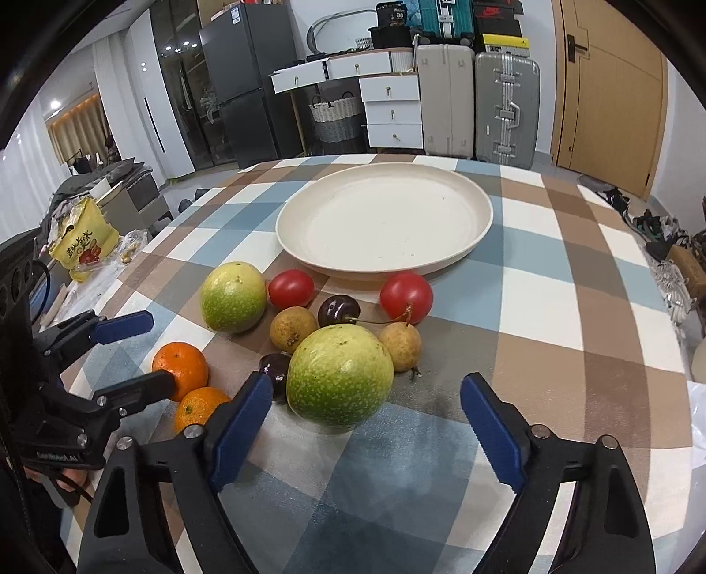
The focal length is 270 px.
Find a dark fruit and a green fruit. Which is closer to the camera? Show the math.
Dark fruit: at (339, 307), depth ≈ 17.4 cm
Green fruit: at (339, 375), depth ≈ 11.6 cm
Depths: 11.6 < 17.4
Answer: green fruit
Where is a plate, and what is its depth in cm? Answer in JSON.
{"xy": [373, 220], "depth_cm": 26.9}
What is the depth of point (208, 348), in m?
0.193
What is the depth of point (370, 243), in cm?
24.6
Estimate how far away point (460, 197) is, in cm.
27.0
